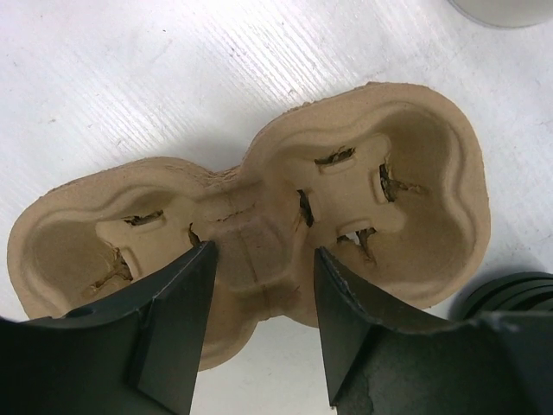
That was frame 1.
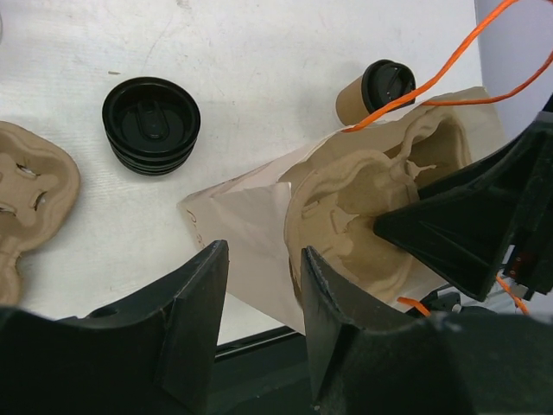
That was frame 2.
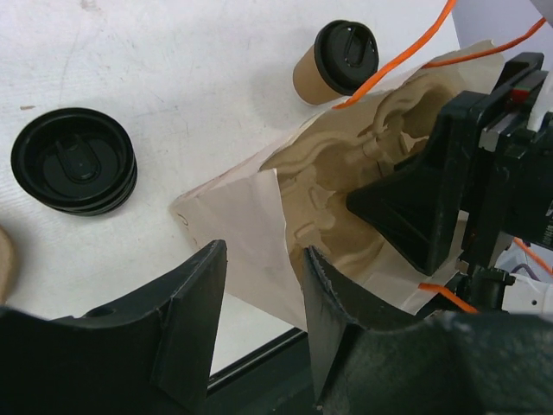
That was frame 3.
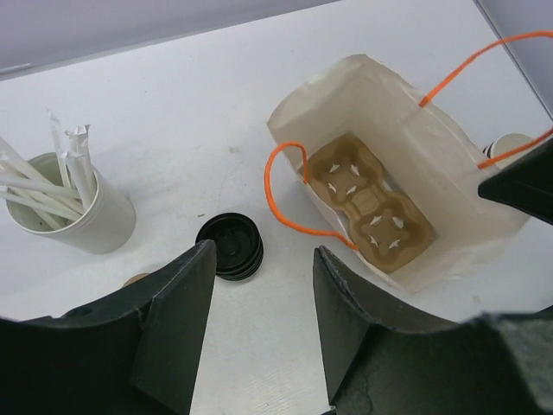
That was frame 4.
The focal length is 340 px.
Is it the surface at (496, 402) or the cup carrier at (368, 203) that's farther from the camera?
cup carrier at (368, 203)
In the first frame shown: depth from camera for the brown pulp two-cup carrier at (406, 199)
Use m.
0.175
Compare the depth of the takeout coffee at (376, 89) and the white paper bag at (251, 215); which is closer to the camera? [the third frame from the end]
white paper bag
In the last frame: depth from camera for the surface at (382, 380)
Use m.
0.059
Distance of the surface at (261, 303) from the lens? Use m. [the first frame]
0.160
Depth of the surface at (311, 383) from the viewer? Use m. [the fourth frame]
0.504
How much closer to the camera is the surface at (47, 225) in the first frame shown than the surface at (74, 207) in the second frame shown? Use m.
0.222
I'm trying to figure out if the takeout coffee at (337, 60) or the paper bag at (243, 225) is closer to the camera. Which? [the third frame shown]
paper bag
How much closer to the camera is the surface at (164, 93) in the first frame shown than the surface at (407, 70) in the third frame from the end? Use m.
0.263
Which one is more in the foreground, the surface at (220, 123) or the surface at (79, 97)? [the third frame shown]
surface at (79, 97)
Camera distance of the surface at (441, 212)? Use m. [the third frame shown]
0.172
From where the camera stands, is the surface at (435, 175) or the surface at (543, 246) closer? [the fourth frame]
surface at (435, 175)
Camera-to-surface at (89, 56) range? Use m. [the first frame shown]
0.184
